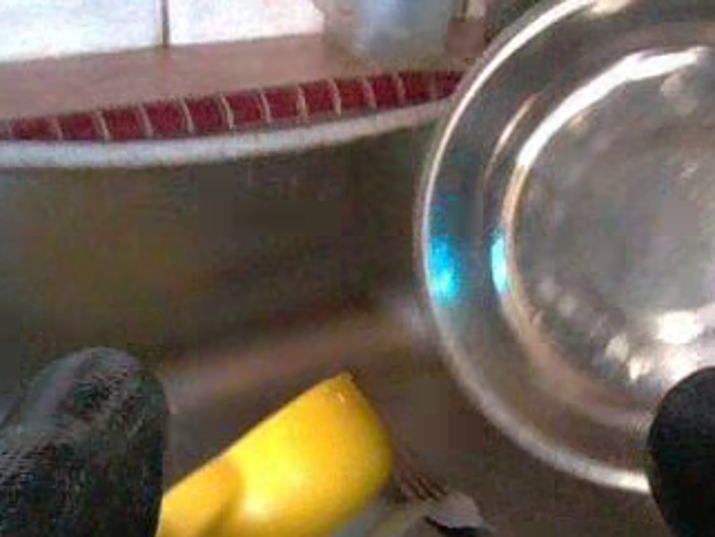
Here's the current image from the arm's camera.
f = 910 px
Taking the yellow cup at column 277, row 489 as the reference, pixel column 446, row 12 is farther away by 14.8 cm.
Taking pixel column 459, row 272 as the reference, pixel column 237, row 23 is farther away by 18.5 cm.
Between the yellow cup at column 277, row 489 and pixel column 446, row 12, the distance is 26.5 cm.
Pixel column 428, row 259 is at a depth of 27.7 cm.
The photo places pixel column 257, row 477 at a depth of 31.3 cm.
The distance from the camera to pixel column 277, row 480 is 31.7 cm.
